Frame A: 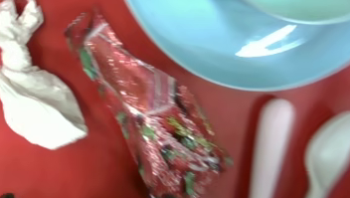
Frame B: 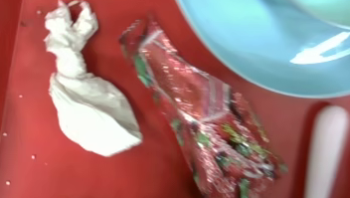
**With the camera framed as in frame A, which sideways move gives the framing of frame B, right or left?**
left

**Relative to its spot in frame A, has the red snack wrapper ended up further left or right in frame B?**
right

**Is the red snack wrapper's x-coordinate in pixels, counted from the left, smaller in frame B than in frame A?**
no

